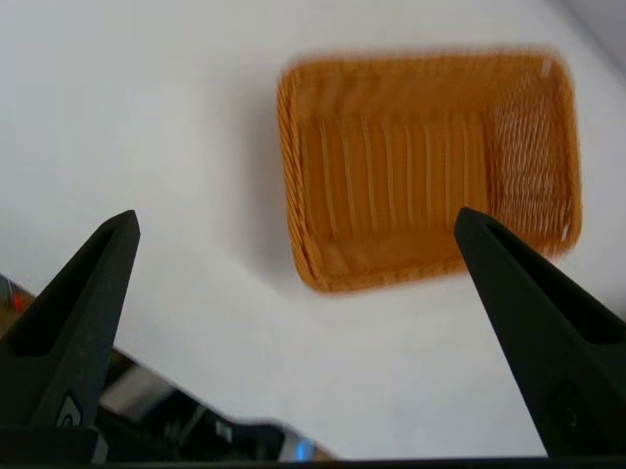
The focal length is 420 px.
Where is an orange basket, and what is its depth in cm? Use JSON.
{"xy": [424, 135], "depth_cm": 45.2}
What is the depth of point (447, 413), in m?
0.484
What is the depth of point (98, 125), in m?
0.376
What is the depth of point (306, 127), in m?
0.415
